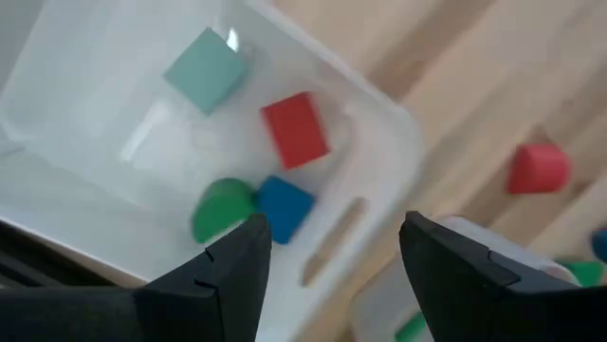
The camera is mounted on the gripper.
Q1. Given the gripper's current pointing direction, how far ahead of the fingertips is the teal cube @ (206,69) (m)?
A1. 0.092

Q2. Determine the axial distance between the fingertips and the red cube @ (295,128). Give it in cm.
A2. 7.7

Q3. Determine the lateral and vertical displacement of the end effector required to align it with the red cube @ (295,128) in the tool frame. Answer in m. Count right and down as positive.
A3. [-0.017, -0.020]

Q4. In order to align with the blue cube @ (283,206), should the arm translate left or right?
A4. left

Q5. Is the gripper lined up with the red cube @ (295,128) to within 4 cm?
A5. Yes

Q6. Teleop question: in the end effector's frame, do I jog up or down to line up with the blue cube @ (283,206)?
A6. down

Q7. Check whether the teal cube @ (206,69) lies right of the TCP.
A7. No

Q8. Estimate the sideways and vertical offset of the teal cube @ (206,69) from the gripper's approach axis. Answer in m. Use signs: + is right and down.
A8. [-0.069, -0.052]

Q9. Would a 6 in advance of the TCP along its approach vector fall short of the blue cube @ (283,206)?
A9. No

